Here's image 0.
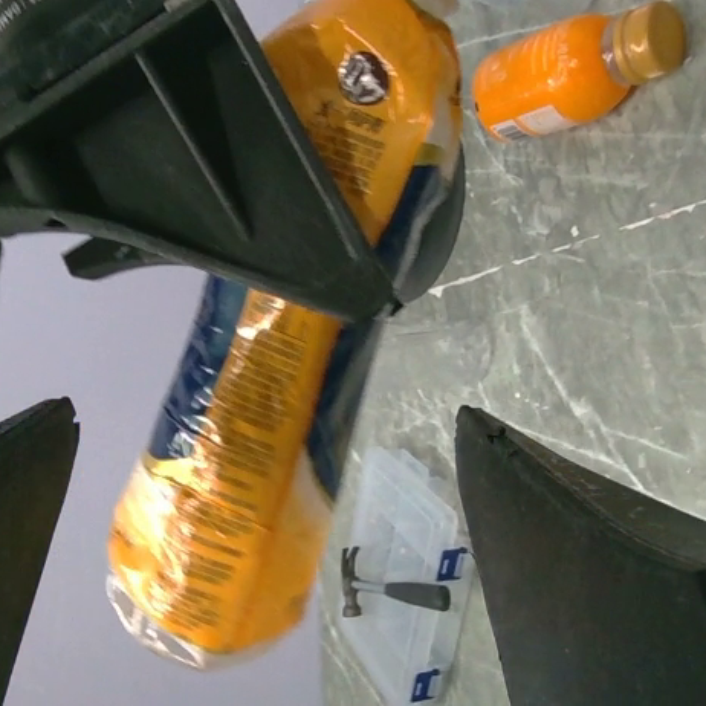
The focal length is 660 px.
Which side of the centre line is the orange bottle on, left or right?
right
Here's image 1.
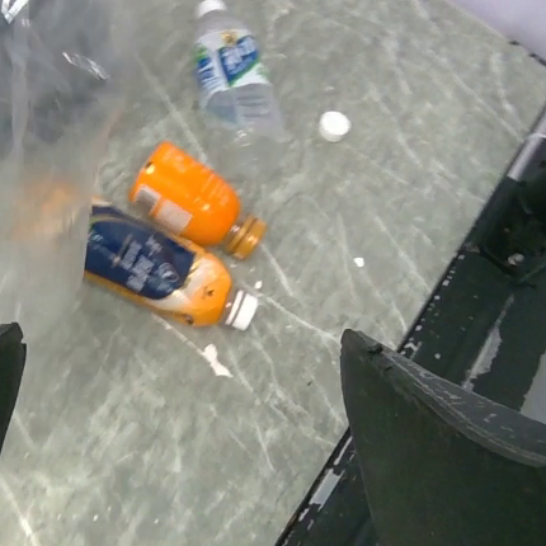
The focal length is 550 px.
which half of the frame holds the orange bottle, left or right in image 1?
left
